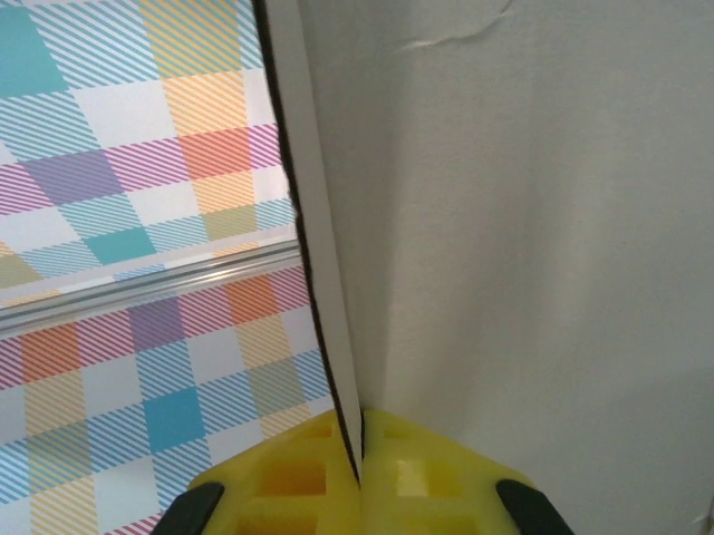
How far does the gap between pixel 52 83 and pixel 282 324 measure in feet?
1.689

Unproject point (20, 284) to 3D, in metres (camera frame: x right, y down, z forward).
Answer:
(-0.530, 0.025, 0.694)

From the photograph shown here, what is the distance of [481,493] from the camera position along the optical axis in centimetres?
6.0

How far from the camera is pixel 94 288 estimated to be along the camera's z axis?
76.9 centimetres

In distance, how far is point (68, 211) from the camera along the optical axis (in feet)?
1.930

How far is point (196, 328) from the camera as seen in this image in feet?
2.608

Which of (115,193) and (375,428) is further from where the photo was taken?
(115,193)

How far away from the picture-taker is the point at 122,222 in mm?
645

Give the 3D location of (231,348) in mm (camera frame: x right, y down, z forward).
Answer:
(-217, 143, 789)

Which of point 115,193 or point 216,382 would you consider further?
point 216,382

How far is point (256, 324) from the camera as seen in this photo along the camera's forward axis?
2.669ft

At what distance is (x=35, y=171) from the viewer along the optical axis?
51.2 cm

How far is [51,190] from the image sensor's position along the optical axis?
1.787ft

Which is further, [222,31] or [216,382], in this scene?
[216,382]

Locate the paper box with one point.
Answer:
(536, 279)

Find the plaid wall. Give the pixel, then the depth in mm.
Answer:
[134, 223], 657 mm

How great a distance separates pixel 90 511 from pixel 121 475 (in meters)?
0.059

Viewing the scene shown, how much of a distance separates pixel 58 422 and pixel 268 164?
0.536m

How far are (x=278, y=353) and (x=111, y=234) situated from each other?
338 mm
